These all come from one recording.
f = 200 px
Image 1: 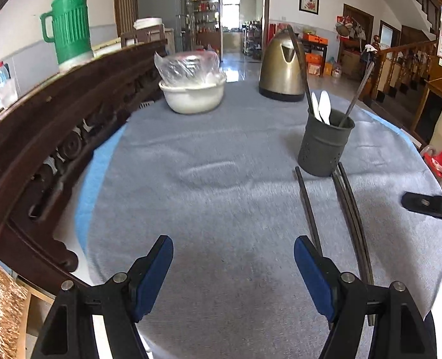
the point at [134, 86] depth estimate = 551 millimetres.
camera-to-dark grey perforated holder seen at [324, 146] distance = 264 millimetres.
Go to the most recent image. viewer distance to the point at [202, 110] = 475 millimetres.
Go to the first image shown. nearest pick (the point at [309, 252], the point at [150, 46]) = The point at [309, 252].
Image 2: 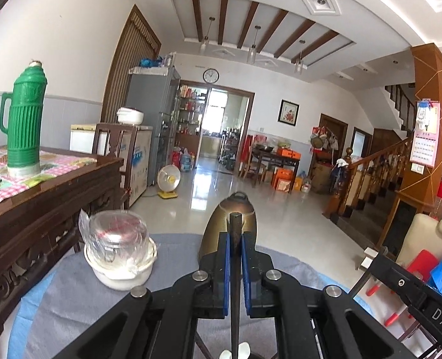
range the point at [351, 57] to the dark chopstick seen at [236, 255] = 3548 millimetres.
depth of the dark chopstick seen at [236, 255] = 114 millimetres.
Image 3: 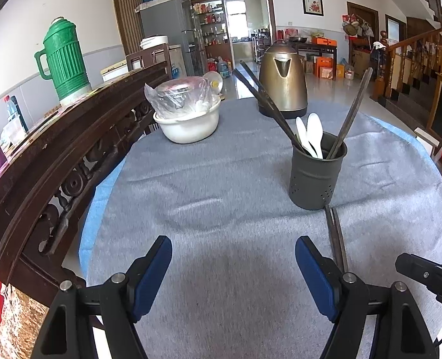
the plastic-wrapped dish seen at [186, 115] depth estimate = 428 millimetres.
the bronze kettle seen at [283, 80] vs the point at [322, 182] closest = The point at [322, 182].
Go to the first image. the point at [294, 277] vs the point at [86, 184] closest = The point at [294, 277].
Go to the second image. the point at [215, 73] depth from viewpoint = 4051 millimetres.
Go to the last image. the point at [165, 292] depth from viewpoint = 218 millimetres.
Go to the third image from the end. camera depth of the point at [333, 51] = 3318 millimetres.
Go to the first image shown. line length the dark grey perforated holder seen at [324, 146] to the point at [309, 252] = 226 millimetres.
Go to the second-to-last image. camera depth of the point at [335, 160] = 4633 millimetres.
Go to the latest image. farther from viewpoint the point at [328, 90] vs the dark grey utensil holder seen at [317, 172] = The point at [328, 90].
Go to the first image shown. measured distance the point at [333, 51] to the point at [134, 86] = 4858 millimetres.
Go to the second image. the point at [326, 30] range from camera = 1867 millimetres.
